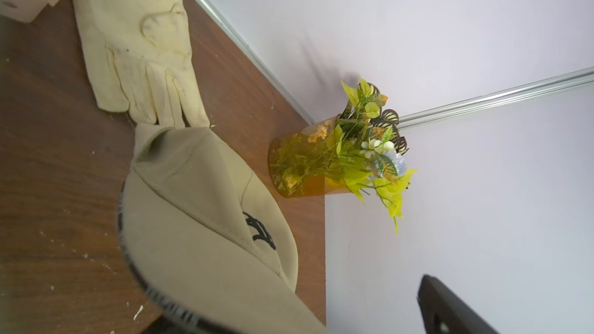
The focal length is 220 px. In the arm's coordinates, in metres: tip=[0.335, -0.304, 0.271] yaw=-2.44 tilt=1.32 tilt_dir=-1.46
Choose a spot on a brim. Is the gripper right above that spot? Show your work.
Brim: at (217, 291)
Where the gripper would land: (50, 281)
Offset right in the image: about -0.040 m (as if seen from straight overhead; perspective puts the point's pixel right of the landing spot)
Offset up in the image: about -0.002 m
Image right, in the arm's axes = (cos(yaw), sin(yaw)) = (cos(-2.44), sin(-2.44)) = (-0.764, -0.645)
Image up, in the arm's axes = (-sin(yaw), cos(yaw)) = (0.645, -0.764)
Move = offset right * image right + offset up * image up = -0.040 * (-0.764, -0.645) + (-0.002) * (0.645, -0.764) = (0.029, 0.027) m
New position = tip + move = (0.335, -0.304) + (0.029, 0.027) = (0.364, -0.277) m
Distance to move = sqrt(0.029^2 + 0.027^2) = 0.040 m
Lined up (within 0.02 m)? 0.040 >= 0.02, so no
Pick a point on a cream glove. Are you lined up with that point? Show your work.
Cream glove: at (131, 17)
Where the gripper would land: (50, 281)
Offset right in the image: about -0.037 m (as if seen from straight overhead; perspective puts the point's pixel right of the landing spot)
Offset up in the image: about 0.275 m
Image right, in the arm's axes = (cos(yaw), sin(yaw)) = (cos(-2.44), sin(-2.44)) = (-0.764, -0.645)
Image up, in the arm's axes = (-sin(yaw), cos(yaw)) = (0.645, -0.764)
Move = offset right * image right + offset up * image up = -0.037 * (-0.764, -0.645) + 0.275 * (0.645, -0.764) = (0.206, -0.186) m
New position = tip + move = (0.335, -0.304) + (0.206, -0.186) = (0.541, -0.490) m
Distance to move = sqrt(0.206^2 + (-0.186)^2) = 0.278 m
Lined up (within 0.02 m)? 0.278 >= 0.02, so no
